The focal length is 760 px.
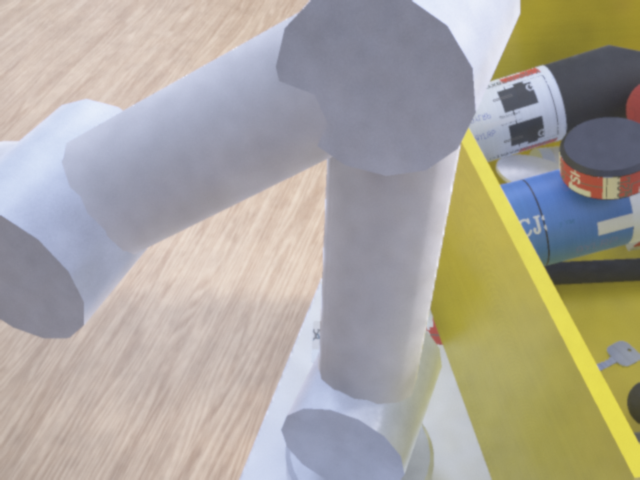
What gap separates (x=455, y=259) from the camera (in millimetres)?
693

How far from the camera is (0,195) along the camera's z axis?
379 millimetres

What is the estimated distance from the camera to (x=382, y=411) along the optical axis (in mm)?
528

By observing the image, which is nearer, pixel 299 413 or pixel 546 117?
pixel 299 413

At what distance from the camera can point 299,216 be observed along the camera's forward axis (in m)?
2.00

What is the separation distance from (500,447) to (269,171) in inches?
14.15

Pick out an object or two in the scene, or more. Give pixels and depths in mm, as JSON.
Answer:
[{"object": "key", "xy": [620, 356], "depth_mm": 748}]

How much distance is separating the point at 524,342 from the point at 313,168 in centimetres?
164.0

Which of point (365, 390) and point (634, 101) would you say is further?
point (634, 101)

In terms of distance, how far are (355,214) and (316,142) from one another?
6.0cm

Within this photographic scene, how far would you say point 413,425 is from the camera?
0.55 meters

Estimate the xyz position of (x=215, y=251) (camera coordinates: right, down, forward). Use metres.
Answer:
(-0.261, 0.029, 1.902)

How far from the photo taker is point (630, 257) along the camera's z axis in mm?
857

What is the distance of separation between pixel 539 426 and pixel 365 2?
0.35 meters

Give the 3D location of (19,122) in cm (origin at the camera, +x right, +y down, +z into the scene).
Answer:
(-91.1, -35.6, 230.5)

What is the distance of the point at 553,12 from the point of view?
884mm

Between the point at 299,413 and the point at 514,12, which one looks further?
the point at 299,413

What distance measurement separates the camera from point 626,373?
2.418 ft
